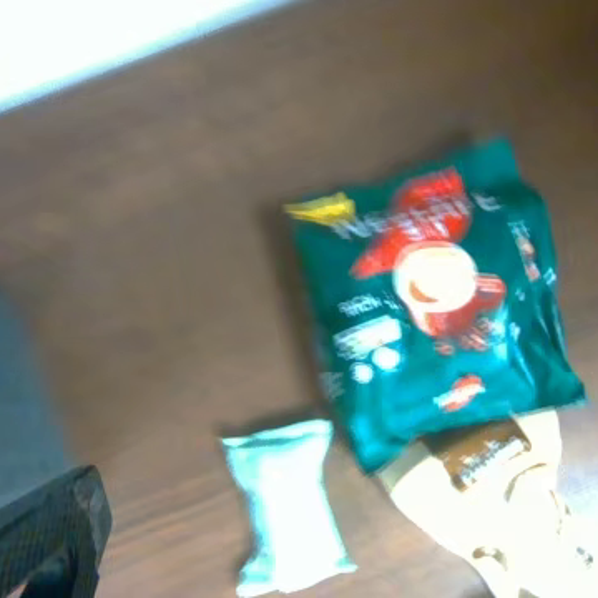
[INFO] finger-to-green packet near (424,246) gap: 31.8 cm
